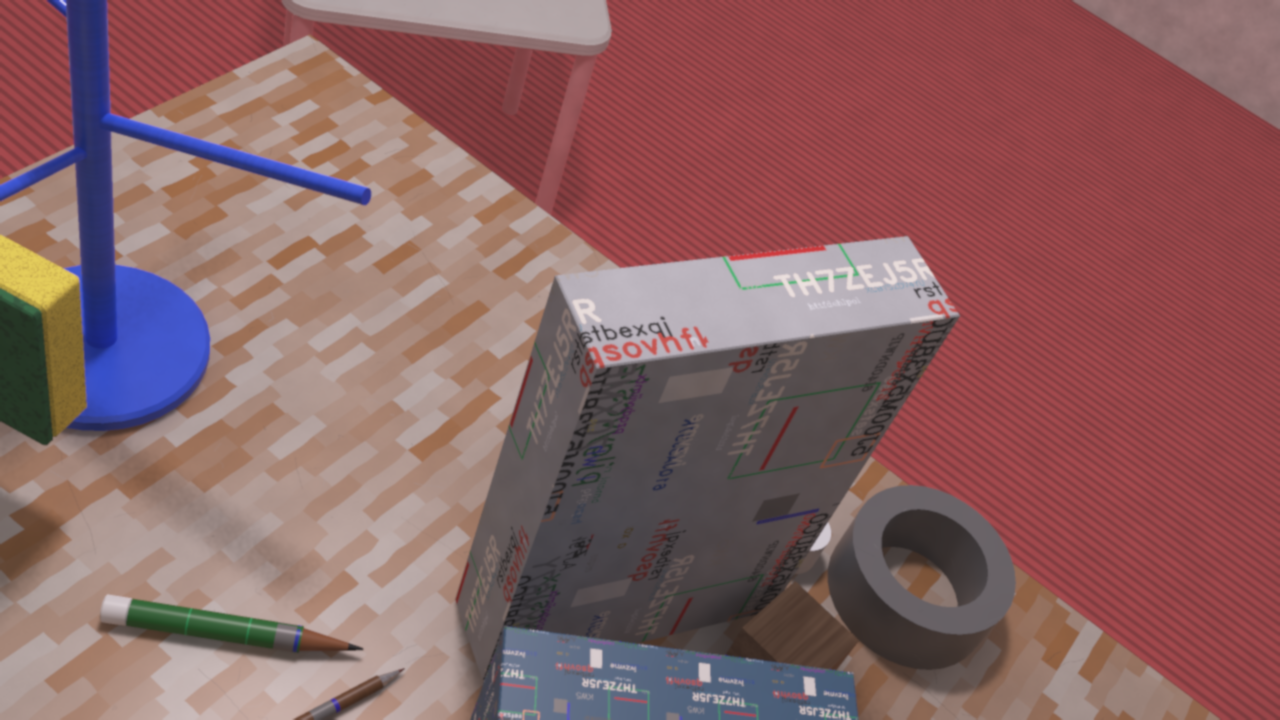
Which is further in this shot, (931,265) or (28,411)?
(931,265)

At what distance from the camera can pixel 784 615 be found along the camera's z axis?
0.855 metres

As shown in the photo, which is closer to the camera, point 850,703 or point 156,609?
point 850,703

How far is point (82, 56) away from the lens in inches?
28.57

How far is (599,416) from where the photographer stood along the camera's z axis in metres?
0.649

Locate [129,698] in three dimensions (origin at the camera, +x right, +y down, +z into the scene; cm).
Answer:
(-28.4, 18.8, 77.1)

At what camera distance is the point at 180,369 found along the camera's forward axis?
90.5cm

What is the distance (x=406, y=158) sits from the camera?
3.643 ft

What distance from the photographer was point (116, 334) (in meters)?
0.902

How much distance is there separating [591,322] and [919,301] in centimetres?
17.7

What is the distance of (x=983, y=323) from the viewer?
2.410 m

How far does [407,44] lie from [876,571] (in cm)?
183.4

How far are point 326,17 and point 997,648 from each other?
1232 mm

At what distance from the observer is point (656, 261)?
2298 mm

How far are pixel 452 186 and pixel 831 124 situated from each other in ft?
5.517

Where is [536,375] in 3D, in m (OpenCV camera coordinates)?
(-0.051, 0.008, 0.686)

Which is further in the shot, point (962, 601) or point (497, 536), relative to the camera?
point (962, 601)

